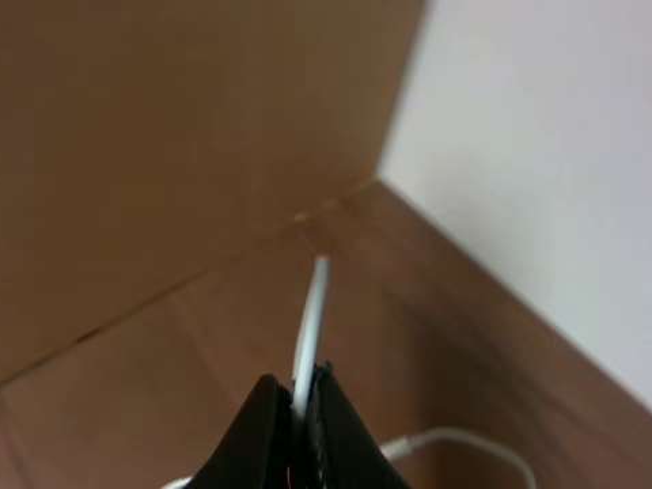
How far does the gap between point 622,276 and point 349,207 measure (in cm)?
32.2

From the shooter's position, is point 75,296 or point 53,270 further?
point 75,296

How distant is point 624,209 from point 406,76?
10.48 inches

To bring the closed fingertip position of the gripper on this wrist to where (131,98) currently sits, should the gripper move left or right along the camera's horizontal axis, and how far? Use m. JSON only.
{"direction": "left", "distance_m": 0.134}

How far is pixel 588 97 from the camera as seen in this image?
39.6 cm

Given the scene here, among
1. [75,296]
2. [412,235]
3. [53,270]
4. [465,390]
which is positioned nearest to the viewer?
[53,270]

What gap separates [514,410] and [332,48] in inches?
16.25

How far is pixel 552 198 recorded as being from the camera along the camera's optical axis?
0.468m

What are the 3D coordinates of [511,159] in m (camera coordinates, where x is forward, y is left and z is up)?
(0.482, -0.196, 0.091)

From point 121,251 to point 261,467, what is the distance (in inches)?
15.71

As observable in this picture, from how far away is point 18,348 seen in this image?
408 mm

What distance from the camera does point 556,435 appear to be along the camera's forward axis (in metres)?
0.468

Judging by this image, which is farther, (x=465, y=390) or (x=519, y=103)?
(x=465, y=390)

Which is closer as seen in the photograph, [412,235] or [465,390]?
[465,390]

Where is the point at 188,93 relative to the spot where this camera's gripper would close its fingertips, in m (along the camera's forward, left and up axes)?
(0.244, 0.102, 0.153)

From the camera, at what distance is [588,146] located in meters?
0.415

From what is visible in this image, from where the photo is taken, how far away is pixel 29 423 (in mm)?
403

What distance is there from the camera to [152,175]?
14.71 inches

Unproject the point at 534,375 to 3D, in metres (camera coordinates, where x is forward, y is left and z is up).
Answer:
(0.506, -0.232, -0.147)

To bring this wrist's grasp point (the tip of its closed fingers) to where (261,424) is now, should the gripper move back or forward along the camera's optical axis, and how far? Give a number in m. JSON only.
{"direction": "back", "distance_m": 0.025}

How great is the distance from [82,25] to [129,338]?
32.4 cm

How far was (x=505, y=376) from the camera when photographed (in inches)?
19.69

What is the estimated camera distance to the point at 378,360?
49.2cm

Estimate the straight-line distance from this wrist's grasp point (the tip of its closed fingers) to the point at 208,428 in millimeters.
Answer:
377

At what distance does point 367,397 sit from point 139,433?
23.0 cm

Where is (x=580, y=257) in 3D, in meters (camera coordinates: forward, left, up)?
(0.475, -0.264, -0.013)

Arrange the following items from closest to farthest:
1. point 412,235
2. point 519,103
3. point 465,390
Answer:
point 519,103 < point 465,390 < point 412,235
